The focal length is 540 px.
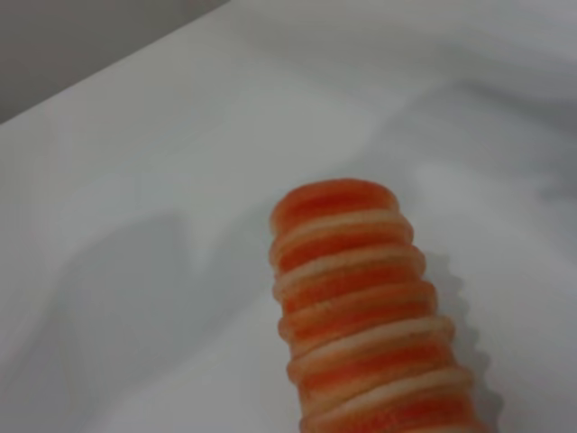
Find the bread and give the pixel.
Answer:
(361, 308)

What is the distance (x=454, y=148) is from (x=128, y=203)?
220mm

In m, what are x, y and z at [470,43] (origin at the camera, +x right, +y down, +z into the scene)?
(0.129, -0.128, 0.406)

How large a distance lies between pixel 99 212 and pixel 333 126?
0.17 metres

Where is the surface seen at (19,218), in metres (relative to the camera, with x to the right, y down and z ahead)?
(-0.203, 0.001, 0.406)

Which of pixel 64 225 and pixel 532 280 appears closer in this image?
pixel 532 280

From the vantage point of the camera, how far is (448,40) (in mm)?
418

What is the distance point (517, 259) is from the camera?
0.26 m

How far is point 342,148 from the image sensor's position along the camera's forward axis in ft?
1.18

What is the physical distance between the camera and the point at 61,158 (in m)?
0.45

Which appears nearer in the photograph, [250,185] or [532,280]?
[532,280]

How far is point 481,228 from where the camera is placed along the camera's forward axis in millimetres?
282

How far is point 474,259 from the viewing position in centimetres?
27.0

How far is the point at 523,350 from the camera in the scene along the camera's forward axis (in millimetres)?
230

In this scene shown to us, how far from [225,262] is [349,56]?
0.716ft

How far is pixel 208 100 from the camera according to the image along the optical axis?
455 mm

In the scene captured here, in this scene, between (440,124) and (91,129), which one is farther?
(91,129)

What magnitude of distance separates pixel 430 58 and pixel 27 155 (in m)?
0.34
